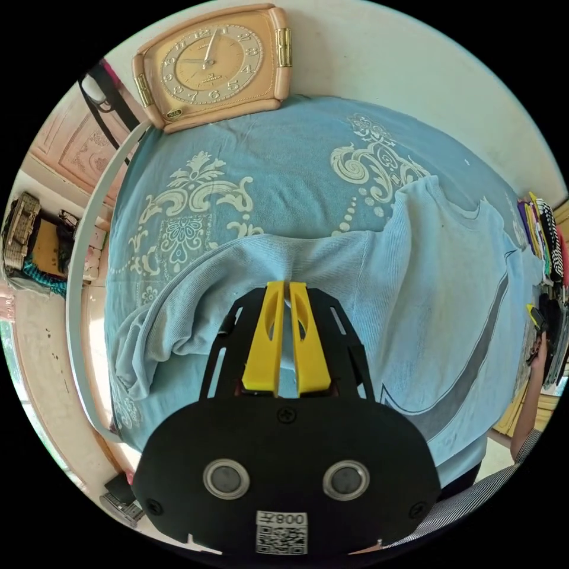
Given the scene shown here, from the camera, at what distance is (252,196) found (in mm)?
234

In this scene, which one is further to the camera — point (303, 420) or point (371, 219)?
point (371, 219)

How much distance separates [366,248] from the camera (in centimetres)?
20.8

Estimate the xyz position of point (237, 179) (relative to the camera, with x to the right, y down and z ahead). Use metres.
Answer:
(-0.083, -0.185, 0.240)

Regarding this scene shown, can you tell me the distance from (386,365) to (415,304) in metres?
0.097

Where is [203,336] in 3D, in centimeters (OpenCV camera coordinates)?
(-11.0, 6.2, 19.9)

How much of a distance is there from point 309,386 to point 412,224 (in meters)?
0.280

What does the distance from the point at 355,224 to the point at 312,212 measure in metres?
0.065

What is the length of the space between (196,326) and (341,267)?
20.6 centimetres

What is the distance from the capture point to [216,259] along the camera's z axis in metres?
0.194

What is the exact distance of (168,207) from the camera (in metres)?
0.241

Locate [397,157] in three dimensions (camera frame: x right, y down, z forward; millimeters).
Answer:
(229, -271, 230)

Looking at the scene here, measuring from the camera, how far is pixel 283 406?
50mm

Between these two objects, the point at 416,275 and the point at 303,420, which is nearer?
the point at 303,420

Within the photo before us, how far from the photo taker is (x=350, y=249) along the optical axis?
21.2cm

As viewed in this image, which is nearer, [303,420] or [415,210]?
[303,420]

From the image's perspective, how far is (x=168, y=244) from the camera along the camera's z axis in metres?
0.233

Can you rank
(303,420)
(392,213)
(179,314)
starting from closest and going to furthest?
1. (303,420)
2. (179,314)
3. (392,213)

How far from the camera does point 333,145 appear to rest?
0.238 m

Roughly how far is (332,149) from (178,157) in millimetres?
332

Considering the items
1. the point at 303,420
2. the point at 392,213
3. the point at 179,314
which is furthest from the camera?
the point at 392,213

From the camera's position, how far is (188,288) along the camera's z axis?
0.585ft

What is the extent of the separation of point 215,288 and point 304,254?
0.127m
